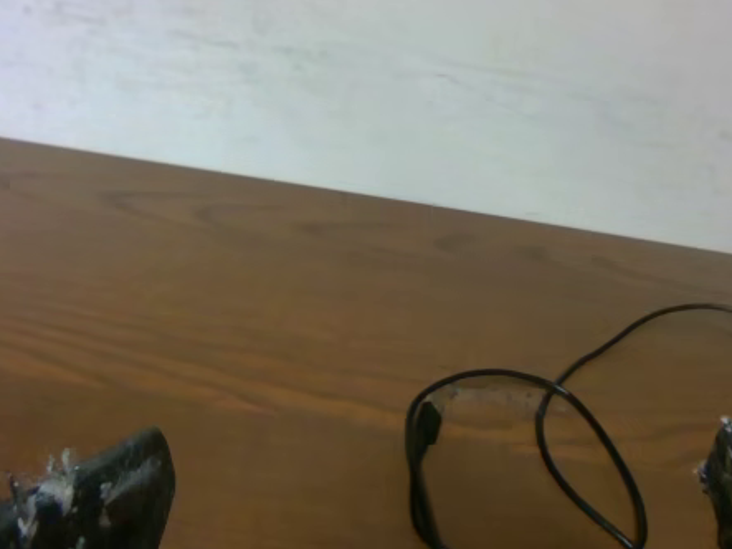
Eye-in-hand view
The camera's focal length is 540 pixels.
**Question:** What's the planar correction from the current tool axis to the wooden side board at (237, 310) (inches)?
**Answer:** left: 5.7in, down: 4.3in

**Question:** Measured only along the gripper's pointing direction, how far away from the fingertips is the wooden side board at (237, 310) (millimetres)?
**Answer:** 287mm

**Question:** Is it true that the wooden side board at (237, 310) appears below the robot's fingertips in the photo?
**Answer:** no

